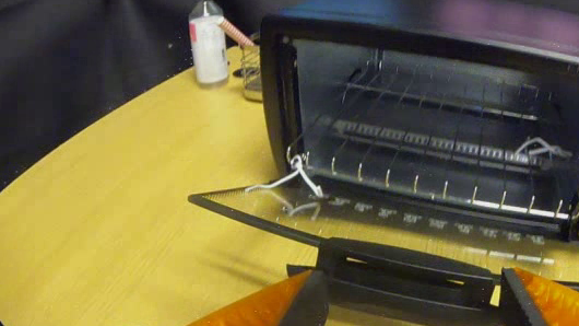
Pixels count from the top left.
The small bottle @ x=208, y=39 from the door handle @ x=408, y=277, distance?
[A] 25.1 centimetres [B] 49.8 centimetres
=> B
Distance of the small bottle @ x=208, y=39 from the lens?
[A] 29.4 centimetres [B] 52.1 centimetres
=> B
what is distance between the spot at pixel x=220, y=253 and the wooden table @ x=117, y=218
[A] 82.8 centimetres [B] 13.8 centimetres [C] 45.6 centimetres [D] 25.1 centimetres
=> B
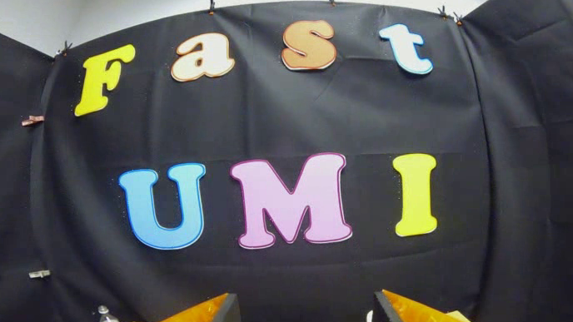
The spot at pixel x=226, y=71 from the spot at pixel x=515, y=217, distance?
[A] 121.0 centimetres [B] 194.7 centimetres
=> A
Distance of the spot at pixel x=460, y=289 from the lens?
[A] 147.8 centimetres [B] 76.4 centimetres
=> B
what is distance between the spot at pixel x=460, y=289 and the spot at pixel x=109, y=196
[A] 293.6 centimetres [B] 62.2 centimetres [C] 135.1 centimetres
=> C
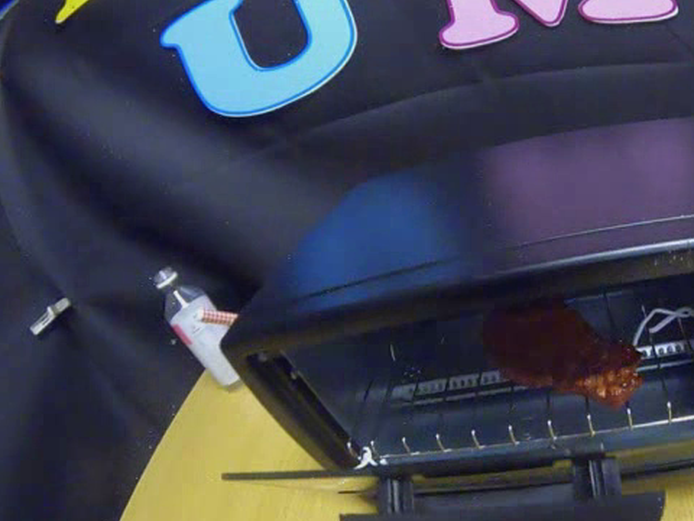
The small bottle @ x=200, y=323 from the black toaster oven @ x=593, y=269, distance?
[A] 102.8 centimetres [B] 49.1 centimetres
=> B
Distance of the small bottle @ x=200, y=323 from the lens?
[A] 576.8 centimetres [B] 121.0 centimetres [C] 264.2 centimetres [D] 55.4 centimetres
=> D
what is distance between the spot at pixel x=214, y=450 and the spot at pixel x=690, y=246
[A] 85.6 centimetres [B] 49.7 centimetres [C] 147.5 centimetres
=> B
